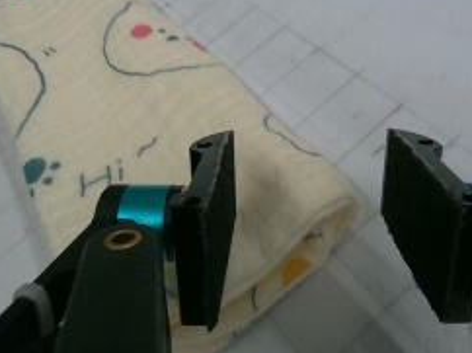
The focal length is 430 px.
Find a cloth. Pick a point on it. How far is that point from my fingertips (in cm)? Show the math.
Where the fingertips would meet: pixel (300, 174), depth ≈ 11.2 cm
Cloth: pixel (114, 90), depth ≈ 13.9 cm
Forward = object depth − fingertip depth = 13.9 − 11.2 = 2.7 cm
Right of the fingertips ≈ -5.9 cm
Down from the fingertips ≈ -2.6 cm
Total distance = √(forward² + right² + down²) = √(2.7² + (-5.9)² + (-2.6)²) = 7.0 cm
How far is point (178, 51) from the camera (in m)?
0.139
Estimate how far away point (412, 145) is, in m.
0.085
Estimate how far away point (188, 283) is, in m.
0.067
